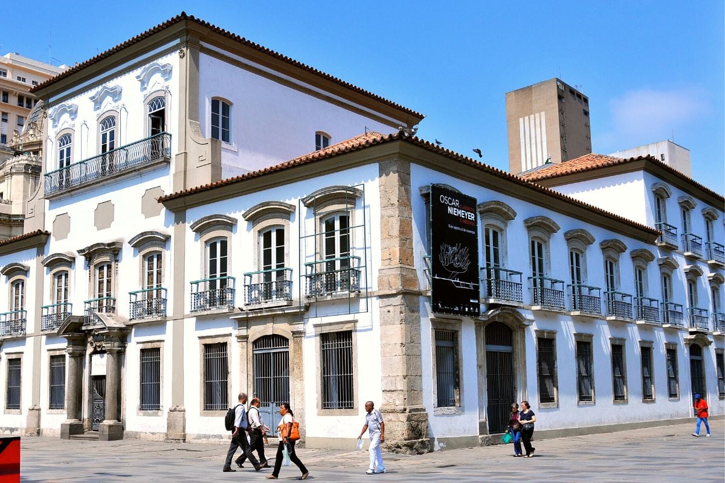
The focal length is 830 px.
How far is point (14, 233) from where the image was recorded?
42.9 meters

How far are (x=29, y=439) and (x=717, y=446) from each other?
69.1ft

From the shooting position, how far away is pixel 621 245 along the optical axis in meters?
28.7

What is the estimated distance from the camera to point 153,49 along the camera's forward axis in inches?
1078

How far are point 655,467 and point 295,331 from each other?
9.40m

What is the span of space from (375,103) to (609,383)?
14.0 m

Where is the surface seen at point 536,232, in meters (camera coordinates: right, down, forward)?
(5.21, -0.26, 24.77)

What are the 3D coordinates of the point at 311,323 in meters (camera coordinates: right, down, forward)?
(-1.30, 2.08, 21.00)

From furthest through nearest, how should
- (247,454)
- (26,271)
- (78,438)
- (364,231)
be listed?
(26,271) → (78,438) → (364,231) → (247,454)

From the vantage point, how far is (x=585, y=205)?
2667 cm

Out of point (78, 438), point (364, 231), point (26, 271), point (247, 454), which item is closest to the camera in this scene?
point (247, 454)

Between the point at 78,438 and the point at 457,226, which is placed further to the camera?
the point at 78,438

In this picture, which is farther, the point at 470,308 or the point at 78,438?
the point at 78,438

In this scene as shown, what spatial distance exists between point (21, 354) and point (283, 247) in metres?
13.9

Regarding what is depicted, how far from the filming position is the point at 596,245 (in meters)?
27.8

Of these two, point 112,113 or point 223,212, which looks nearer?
point 223,212

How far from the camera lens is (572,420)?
2462cm

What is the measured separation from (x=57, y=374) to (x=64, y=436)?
271cm

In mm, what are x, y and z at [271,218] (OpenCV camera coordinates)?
(-2466, -614, 22391)

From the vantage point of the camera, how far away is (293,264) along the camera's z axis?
21719 millimetres

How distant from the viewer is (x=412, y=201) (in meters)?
20.1

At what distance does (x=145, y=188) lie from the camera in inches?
1040

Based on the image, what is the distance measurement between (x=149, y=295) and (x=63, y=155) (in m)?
8.51
